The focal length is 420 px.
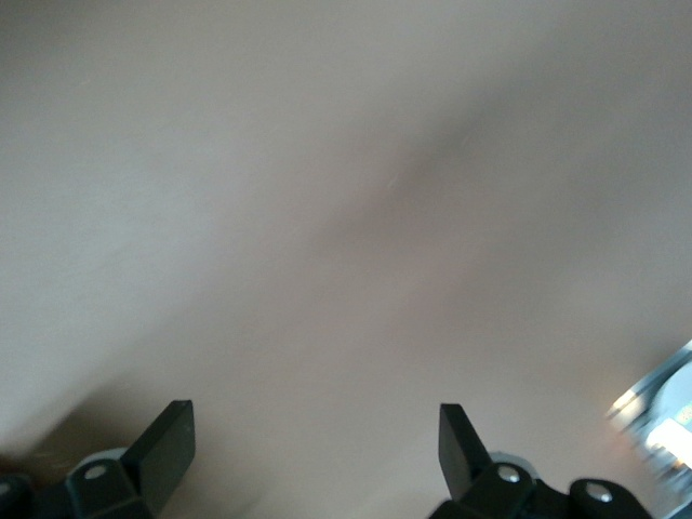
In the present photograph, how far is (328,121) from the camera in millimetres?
457

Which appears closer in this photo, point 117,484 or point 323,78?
point 117,484

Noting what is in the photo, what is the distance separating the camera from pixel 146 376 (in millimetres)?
508

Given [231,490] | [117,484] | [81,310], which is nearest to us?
[117,484]

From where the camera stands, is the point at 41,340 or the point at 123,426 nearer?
the point at 41,340

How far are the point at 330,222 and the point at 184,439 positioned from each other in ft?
1.19

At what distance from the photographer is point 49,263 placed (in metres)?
0.46

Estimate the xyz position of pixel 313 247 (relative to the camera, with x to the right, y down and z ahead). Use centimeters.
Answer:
(-4.2, -1.7, 49.2)

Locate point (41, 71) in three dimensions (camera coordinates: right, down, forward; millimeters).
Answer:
(-304, -187, 410)

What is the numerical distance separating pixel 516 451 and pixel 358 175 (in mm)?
467

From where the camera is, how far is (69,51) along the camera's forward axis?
0.41 metres

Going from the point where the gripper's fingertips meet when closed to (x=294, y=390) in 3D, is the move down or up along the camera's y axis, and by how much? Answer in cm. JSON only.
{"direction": "down", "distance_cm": 10.8}

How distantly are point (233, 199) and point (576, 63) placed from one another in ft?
1.38

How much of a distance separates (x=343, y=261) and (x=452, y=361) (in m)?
0.21

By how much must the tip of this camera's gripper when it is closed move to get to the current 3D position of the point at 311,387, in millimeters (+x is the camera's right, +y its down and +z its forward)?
(-37, 104, 378)

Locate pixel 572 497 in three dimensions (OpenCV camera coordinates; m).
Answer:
(0.052, 0.055, 0.097)

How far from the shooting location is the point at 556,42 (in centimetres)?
46.5

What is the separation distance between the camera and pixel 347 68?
1.462 feet

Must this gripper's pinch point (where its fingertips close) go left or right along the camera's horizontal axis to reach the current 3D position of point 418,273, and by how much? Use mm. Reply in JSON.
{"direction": "right", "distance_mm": 98}

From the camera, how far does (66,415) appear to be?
508 mm

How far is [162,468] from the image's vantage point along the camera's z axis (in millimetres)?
124

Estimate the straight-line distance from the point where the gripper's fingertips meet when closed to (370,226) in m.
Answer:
0.35

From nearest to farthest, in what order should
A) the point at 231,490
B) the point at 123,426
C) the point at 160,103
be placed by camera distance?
the point at 160,103 < the point at 123,426 < the point at 231,490

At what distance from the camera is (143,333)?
1.620 ft

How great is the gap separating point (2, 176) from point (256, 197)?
0.26 meters

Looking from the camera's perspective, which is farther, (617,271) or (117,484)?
(617,271)

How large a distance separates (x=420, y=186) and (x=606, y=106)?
0.794 feet
